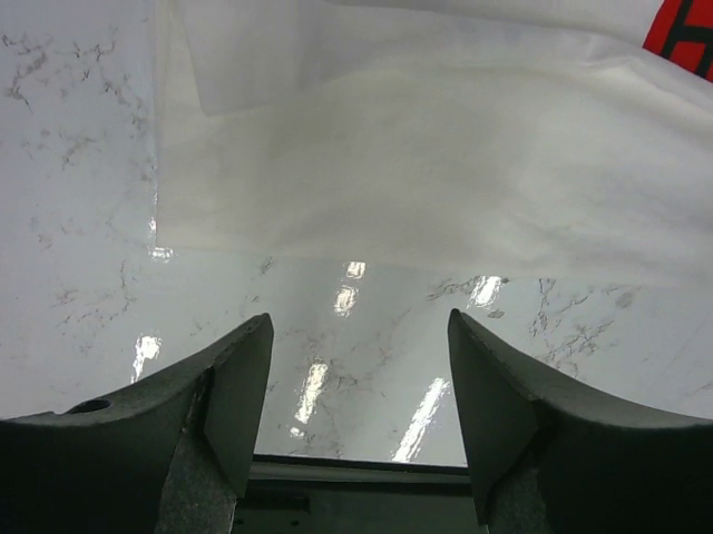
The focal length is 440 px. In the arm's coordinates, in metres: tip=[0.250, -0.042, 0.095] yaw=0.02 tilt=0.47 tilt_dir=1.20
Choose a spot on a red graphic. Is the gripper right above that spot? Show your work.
Red graphic: pixel (680, 36)
Going straight down, the gripper lands at: (327, 234)
Offset right in the image ≈ 0.176 m
Offset up in the image ≈ 0.092 m
Image right, in the arm's axes = (cos(yaw), sin(yaw)) = (cos(0.02), sin(0.02)) = (1.000, 0.020)
Image up, in the arm's axes = (-sin(yaw), cos(yaw)) = (-0.020, 1.000)
Move = offset right · image right + offset up · image up = 0.176 · (1.000, 0.020) + 0.092 · (-0.020, 1.000) = (0.174, 0.096) m
Goal = tip + move = (0.250, -0.042) + (0.174, 0.096) = (0.424, 0.054) m
Length of the move = √(0.174² + 0.096²) = 0.199 m
Lined up (within 0.02 m)? 0.199 ≥ 0.02, so no
